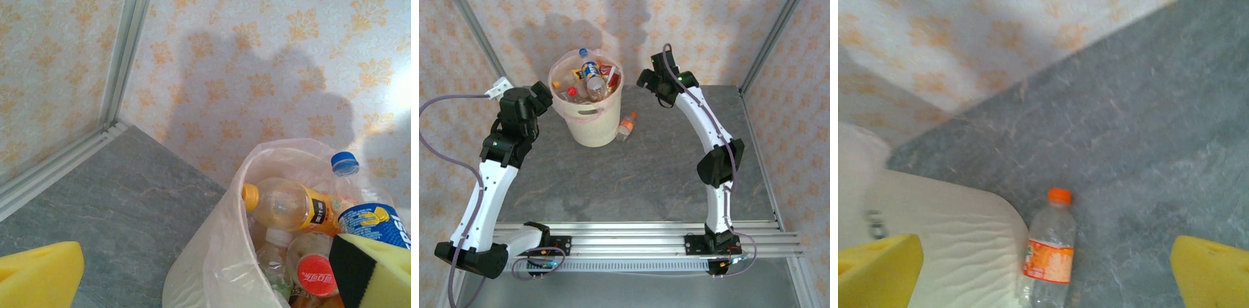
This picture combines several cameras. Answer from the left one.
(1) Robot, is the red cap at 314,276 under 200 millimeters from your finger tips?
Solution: Yes
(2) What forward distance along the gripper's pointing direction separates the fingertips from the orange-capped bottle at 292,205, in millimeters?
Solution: 171 millimeters
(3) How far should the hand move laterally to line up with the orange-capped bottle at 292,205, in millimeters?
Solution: 101 millimeters to the right
